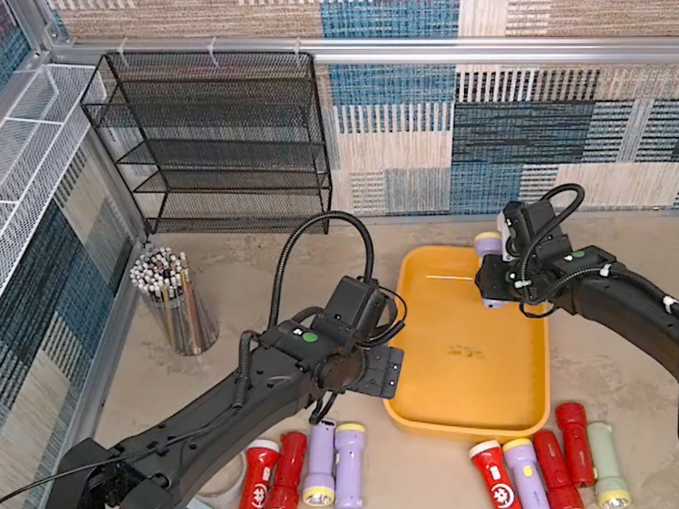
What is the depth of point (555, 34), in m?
0.963
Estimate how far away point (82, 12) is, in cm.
91.7
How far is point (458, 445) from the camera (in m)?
0.919
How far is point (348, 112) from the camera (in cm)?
108.1
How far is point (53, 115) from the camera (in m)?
0.907
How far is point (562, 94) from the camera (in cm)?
106.0
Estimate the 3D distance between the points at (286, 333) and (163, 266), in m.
0.382
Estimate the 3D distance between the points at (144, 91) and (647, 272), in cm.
95.0
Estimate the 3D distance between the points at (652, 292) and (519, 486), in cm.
37.5
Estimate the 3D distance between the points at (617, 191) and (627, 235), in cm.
9.9
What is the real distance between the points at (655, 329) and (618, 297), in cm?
5.6
